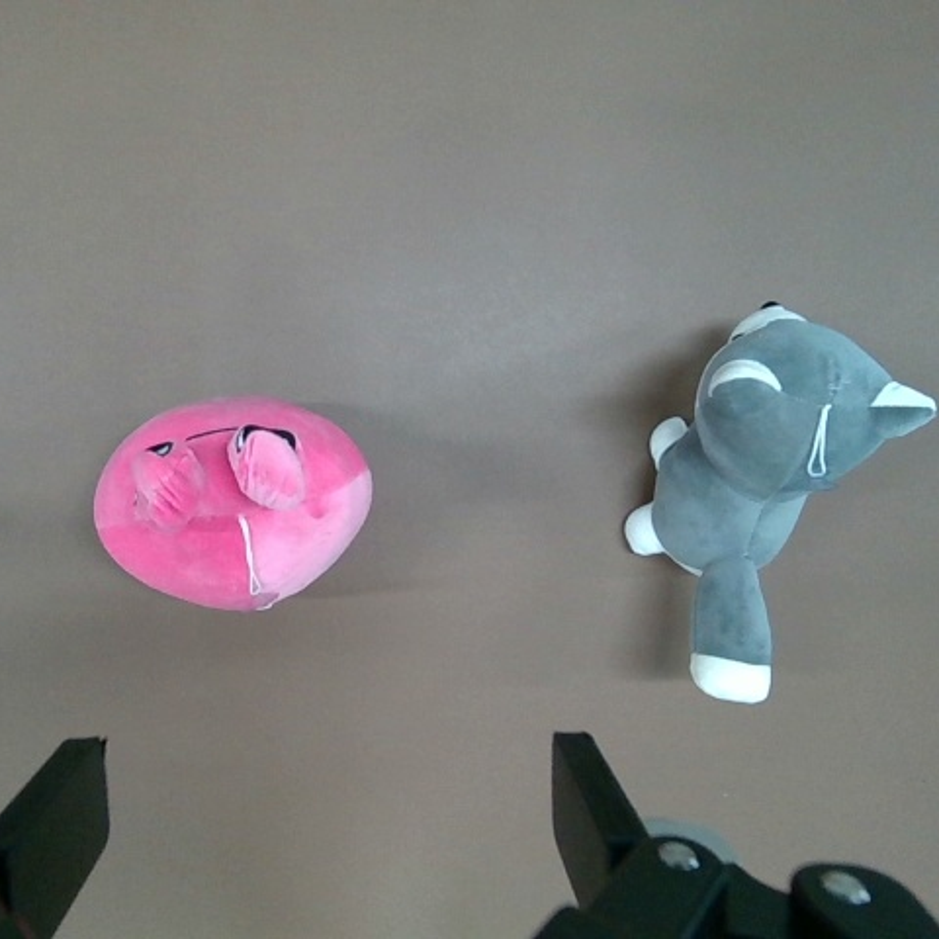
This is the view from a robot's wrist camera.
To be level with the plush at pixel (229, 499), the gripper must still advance 274 millimetres.
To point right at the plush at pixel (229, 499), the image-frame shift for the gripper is up.
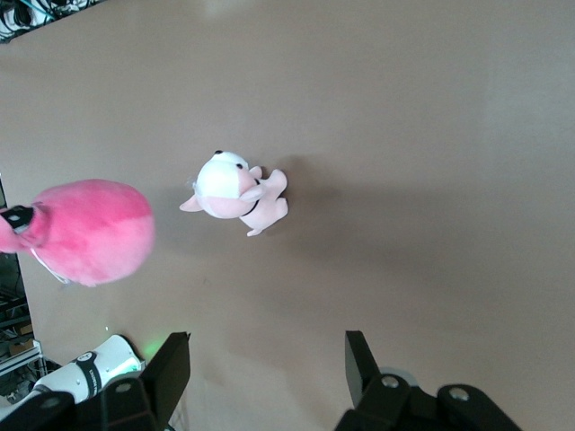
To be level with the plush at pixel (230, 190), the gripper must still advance 406 millimetres.
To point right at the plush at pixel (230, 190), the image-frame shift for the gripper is up.
